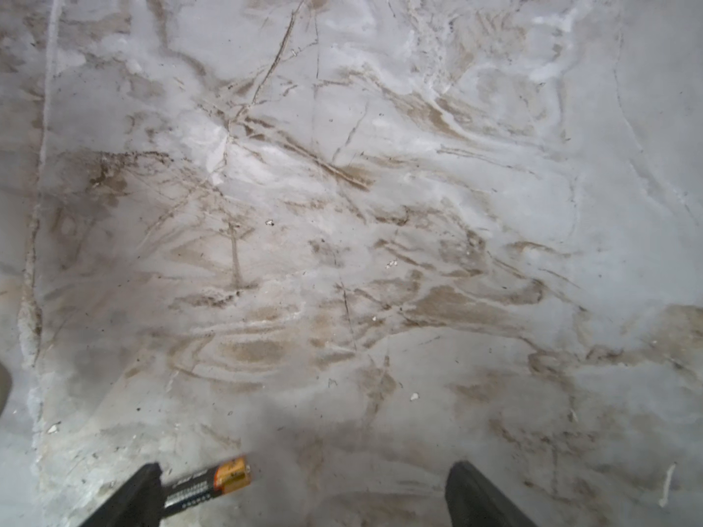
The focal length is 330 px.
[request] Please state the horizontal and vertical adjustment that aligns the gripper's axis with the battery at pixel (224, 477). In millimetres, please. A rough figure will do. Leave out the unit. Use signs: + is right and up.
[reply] (-31, -31)
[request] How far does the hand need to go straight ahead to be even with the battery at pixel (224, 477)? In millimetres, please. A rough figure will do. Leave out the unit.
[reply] 23
